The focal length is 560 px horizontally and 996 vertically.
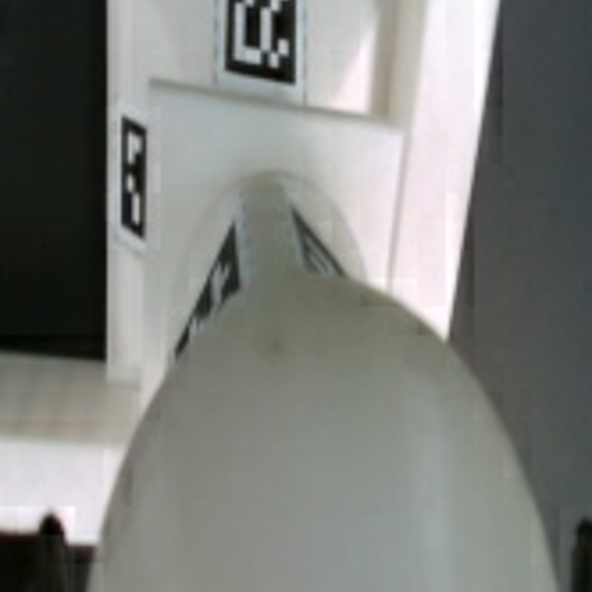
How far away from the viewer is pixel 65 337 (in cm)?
18.9

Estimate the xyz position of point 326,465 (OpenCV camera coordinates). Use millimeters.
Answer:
(3, 10, 61)

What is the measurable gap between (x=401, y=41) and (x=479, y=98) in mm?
25

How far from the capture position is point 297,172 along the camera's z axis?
124mm

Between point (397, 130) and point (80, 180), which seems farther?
point (80, 180)

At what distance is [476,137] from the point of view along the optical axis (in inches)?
6.36

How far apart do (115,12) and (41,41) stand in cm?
2.6

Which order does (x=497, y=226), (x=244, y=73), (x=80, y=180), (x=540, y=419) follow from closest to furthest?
(x=244, y=73) < (x=80, y=180) < (x=497, y=226) < (x=540, y=419)

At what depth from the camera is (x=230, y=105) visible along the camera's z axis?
0.12 meters

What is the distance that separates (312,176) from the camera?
0.408ft

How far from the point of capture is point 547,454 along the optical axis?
0.23 meters

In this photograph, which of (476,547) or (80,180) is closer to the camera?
(476,547)

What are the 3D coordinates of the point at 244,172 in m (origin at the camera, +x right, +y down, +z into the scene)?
(-0.011, -0.015, 0.121)

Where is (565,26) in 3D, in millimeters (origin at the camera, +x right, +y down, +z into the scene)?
(90, -51, 191)

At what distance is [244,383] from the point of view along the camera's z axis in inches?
2.56

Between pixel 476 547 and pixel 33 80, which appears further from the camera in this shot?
pixel 33 80

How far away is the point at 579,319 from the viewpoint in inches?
8.62

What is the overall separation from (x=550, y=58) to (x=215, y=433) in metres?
0.17

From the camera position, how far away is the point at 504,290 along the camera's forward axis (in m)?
0.21

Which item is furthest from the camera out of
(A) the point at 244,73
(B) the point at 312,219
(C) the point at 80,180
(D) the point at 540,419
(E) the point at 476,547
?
(D) the point at 540,419

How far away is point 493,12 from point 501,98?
0.144 feet

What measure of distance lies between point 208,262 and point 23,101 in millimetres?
89
